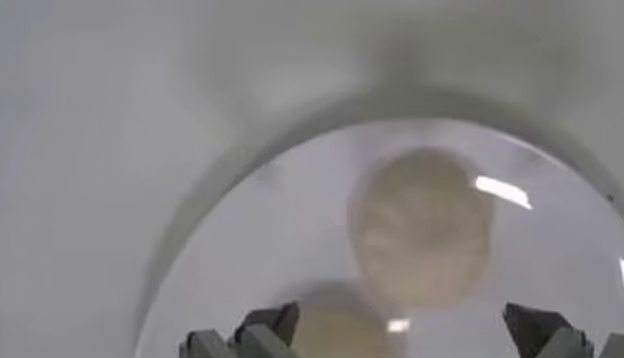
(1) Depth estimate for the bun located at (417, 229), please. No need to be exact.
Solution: 12 inches.
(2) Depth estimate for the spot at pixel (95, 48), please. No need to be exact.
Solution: 12 inches.
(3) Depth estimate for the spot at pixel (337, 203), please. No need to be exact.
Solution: 12 inches.
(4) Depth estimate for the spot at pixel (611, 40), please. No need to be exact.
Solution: 12 inches.
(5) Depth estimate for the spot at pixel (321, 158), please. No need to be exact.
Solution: 12 inches.
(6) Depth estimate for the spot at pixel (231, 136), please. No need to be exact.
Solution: 12 inches.
